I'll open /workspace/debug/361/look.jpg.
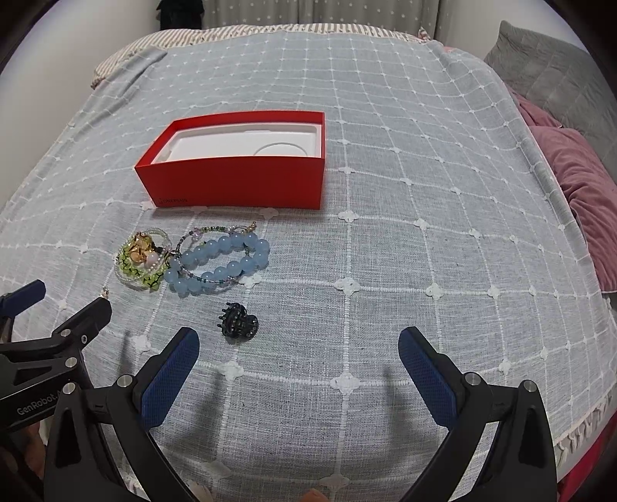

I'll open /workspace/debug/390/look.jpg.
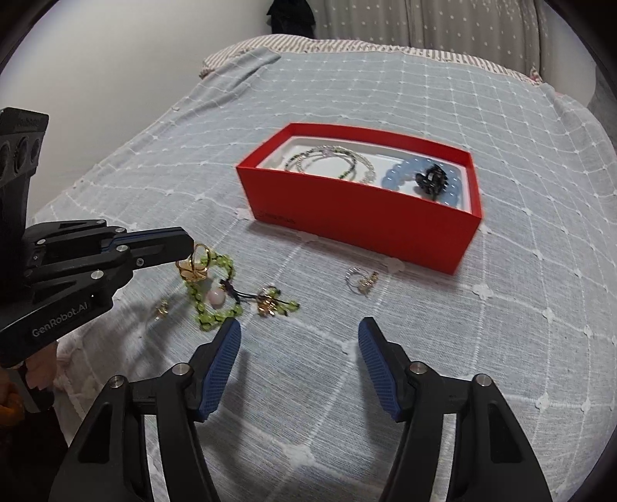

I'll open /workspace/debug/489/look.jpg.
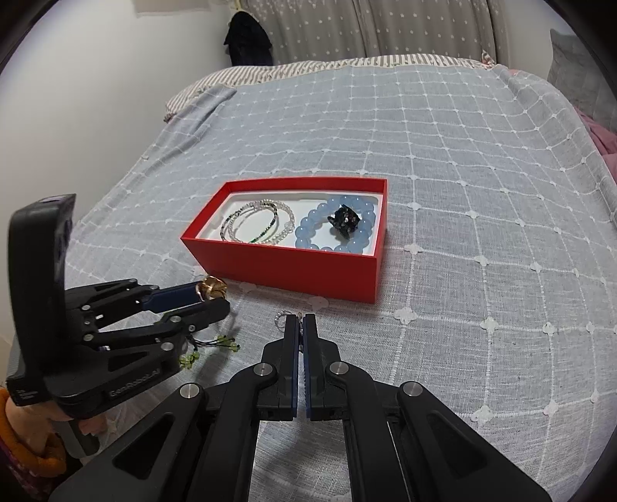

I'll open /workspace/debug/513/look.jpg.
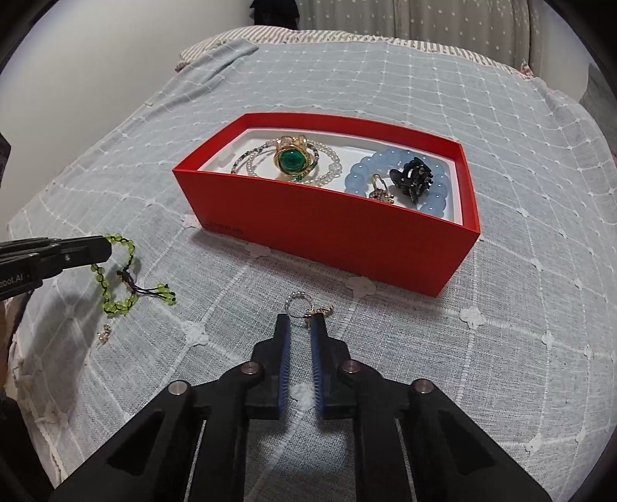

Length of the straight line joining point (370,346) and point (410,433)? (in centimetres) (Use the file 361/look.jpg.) 7.5 cm.
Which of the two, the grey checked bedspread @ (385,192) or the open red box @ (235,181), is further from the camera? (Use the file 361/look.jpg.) The grey checked bedspread.
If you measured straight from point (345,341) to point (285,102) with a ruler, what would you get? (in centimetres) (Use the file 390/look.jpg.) 60.2 cm.
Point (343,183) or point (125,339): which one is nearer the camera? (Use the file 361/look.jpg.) Point (125,339).
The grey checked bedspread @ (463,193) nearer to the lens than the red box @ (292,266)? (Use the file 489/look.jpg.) Nope.
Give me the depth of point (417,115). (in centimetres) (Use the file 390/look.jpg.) 38.6 cm.
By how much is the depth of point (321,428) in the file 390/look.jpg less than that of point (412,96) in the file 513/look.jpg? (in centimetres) 29.5 cm.
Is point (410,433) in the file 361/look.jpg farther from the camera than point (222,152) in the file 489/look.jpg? Nope.
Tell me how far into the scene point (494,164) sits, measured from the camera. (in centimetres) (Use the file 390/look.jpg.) 25.8 cm.
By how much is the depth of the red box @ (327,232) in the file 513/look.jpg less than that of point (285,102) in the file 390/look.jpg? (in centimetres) 39.1 cm.
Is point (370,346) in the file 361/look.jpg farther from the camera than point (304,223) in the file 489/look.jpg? Nope.
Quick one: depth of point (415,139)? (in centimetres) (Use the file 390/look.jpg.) 18.5 cm.
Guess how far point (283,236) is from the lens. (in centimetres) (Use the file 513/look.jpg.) 15.1 cm.
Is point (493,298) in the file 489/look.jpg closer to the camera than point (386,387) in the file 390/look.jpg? Nope.
